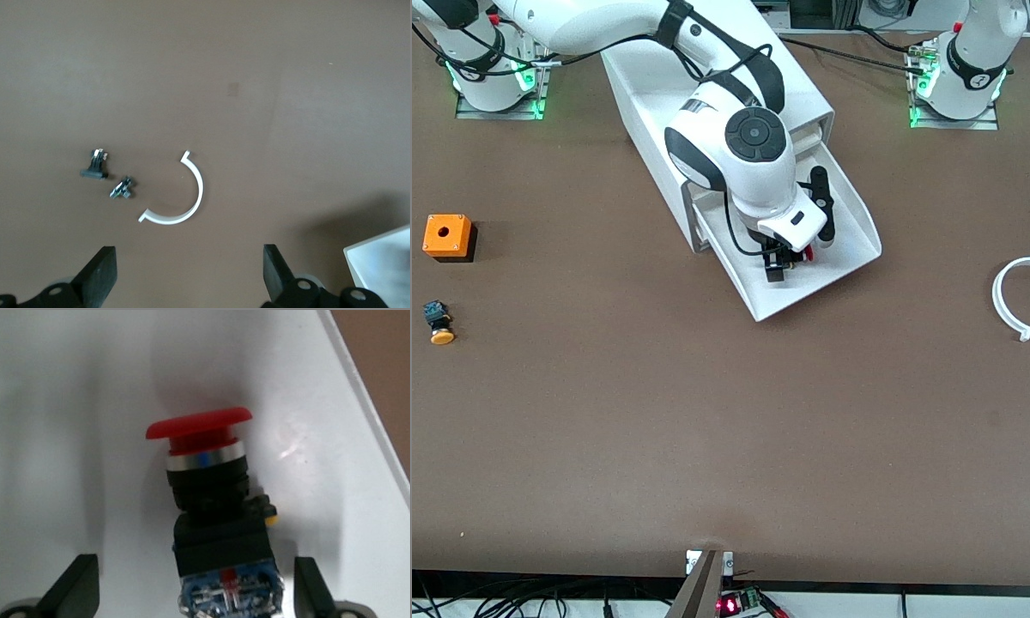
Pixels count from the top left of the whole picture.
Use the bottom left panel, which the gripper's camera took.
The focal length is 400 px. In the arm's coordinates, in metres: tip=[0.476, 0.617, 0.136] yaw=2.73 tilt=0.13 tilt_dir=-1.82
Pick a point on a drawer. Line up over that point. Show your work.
Drawer: pixel (49, 384)
Going straight down, the gripper lands at: (199, 572)
Gap right in the image ≈ -0.060 m
Gap up in the image ≈ 0.078 m
Image right, in the arm's axes = (cos(yaw), sin(yaw)) = (cos(2.73), sin(2.73)) = (-0.916, 0.400)
Image up, in the arm's axes = (-sin(yaw), cos(yaw)) = (-0.400, -0.916)
Move = gap right × image right + gap up × image up = -0.060 × (-0.916, 0.400) + 0.078 × (-0.400, -0.916) = (0.024, -0.095) m
Goal = tip + move = (0.476, 0.617) + (0.024, -0.095) = (0.500, 0.522) m
Length of the move = √(0.024² + (-0.095)²) = 0.098 m
Lined up before the move (within 0.02 m)? 0.098 ≥ 0.02, so no
